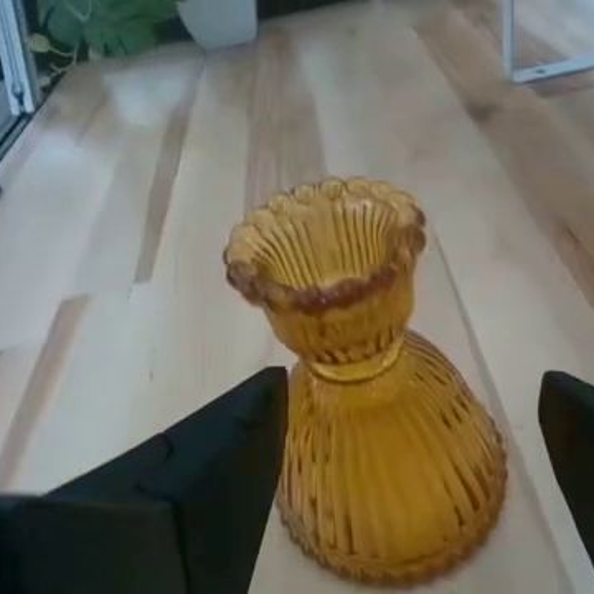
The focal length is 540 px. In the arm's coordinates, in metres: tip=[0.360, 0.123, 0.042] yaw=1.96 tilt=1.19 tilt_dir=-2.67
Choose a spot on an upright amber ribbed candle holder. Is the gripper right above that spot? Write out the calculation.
Upright amber ribbed candle holder: pixel (362, 396)
Where the gripper would land: (432, 457)
Gap right in the picture ≈ -0.014 m
Gap up in the picture ≈ 0.008 m
Picture right, in the arm's axes = (cos(yaw), sin(yaw)) = (cos(1.96), sin(1.96)) = (-0.379, 0.925)
Picture up, in the arm's axes = (-sin(yaw), cos(yaw)) = (-0.925, -0.379)
Move = gap right · picture right + gap up · picture up = -0.014 · (-0.379, 0.925) + 0.008 · (-0.925, -0.379) = (-0.002, -0.016) m
Goal = tip + move = (0.360, 0.123) + (-0.002, -0.016) = (0.358, 0.107) m
Length of the move = √((-0.002)² + (-0.016)²) = 0.016 m
Lined up (within 0.02 m)? 0.016 < 0.02, so yes
